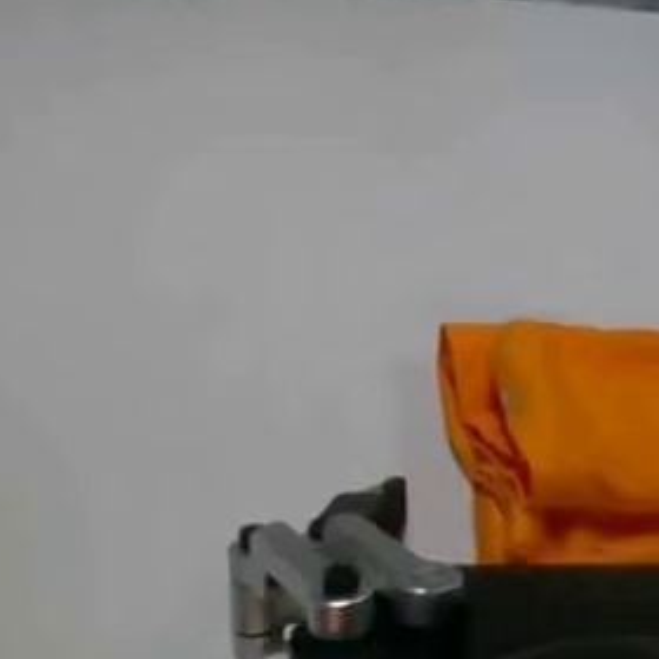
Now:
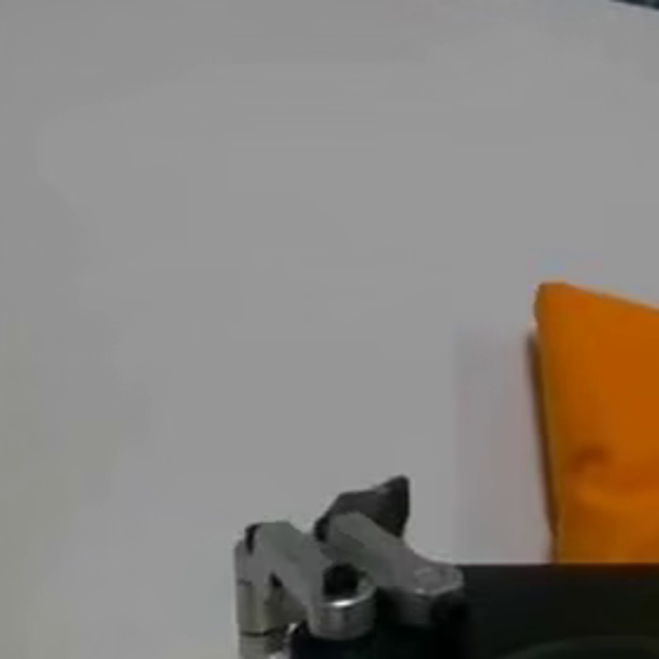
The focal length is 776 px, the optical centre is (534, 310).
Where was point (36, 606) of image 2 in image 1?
out of view
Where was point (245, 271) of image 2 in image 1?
[84, 224]
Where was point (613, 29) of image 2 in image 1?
[534, 24]
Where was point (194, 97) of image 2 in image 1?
[87, 98]
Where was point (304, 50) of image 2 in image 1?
[207, 58]
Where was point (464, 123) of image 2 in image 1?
[347, 105]
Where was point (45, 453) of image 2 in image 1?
out of view
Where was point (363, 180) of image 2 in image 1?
[226, 151]
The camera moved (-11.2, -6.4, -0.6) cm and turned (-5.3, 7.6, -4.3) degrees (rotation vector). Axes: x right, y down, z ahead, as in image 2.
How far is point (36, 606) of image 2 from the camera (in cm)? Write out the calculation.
In image 1: out of view, so can't triangulate
Depth ≈ 19.1 cm
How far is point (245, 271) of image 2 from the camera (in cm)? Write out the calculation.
In image 1: (84, 224)
Lens distortion: small
Corrected for the turn = (84, 224) rotated by (5.3, -7.6, 4.3) degrees = (-64, 97)
Shift in x = -64 - 245 = -309 px
Pixels from centre = -64 - 534 = -598 px
Depth = (focal length · move right - pixels from centre · move ahead) / shift = (776 · (-11.2) - (-598) · (-0.6)) / (-309) = (-8691.2 - 358.8) / (-309) = -9050 / (-309) = 29.3 cm
